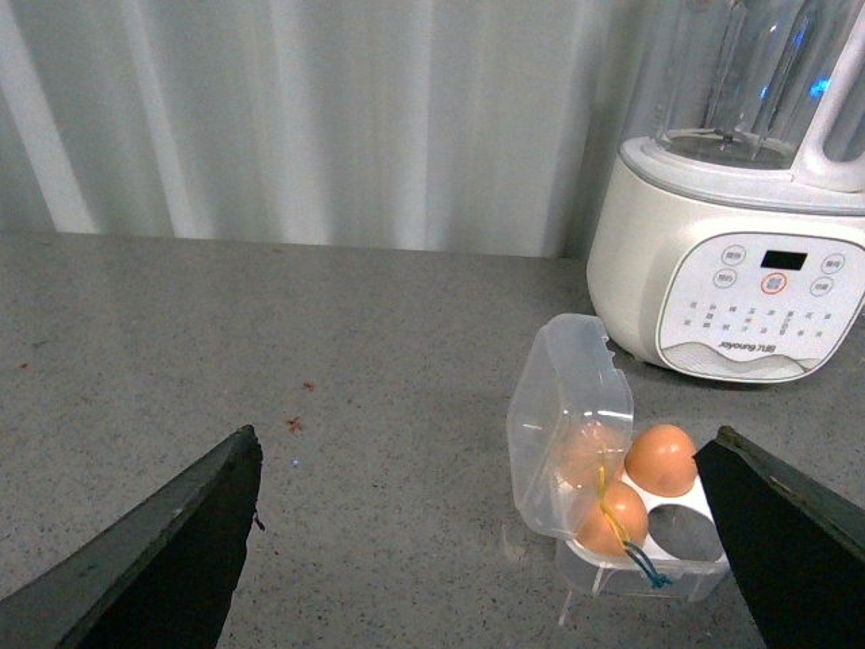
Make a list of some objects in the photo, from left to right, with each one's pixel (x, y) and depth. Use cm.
- white curtain: [483, 126], 63.3 cm
- brown egg: [596, 534], 28.3 cm
- brown egg: [661, 461], 31.8 cm
- white blender: [729, 245], 39.1 cm

